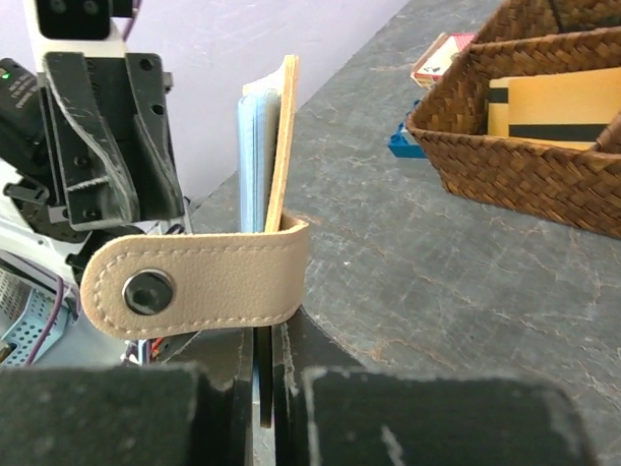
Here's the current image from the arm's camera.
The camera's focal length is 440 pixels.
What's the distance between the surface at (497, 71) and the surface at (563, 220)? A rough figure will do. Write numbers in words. fourteen centimetres
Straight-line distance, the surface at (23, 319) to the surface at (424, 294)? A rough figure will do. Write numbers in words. seventy-one centimetres
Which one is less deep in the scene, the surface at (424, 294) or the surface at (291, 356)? the surface at (291, 356)
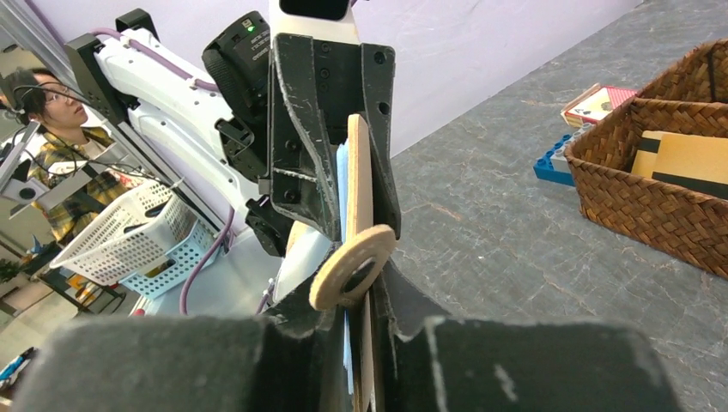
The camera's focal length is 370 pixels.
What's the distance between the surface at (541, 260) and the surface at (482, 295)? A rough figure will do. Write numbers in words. seven centimetres
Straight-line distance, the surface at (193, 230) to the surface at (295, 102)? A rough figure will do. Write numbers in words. sixty-nine centimetres
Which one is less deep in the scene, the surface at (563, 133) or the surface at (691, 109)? the surface at (691, 109)
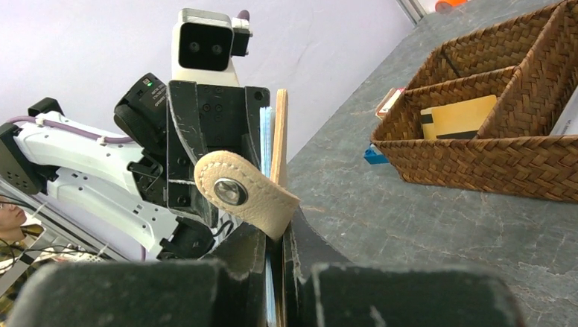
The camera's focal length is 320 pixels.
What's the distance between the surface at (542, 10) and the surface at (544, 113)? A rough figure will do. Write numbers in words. twelve centimetres
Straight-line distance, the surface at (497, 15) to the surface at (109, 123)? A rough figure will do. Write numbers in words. eighty-two centimetres
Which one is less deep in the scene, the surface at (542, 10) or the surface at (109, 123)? the surface at (542, 10)
